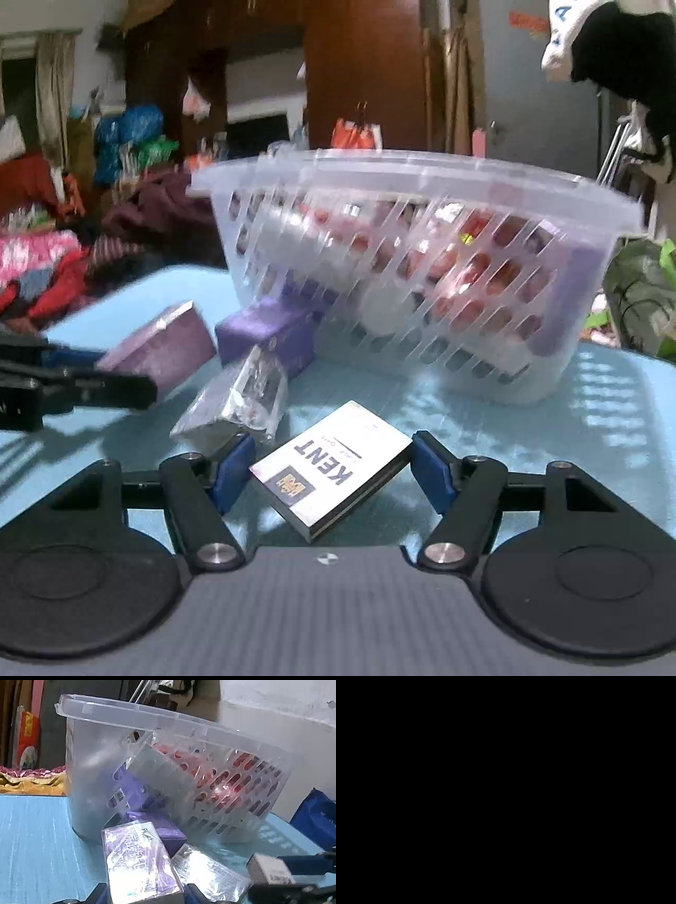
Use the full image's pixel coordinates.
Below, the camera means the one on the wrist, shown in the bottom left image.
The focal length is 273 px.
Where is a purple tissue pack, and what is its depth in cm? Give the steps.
Position in the image: (141, 868)
Endpoints: (107, 877), (174, 869)
Size in pixels = sqrt((174 - 107)^2 + (877 - 869)^2) = 67 px
Actual size ≈ 3.8 cm
Distance from the camera = focal length * actual size / size in pixels = 273 * 3.8 / 67 = 15.5 cm
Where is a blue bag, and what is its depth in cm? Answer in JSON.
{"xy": [333, 821], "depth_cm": 66.2}
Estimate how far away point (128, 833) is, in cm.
18.3
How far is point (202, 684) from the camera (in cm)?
127.3
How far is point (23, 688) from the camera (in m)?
2.040
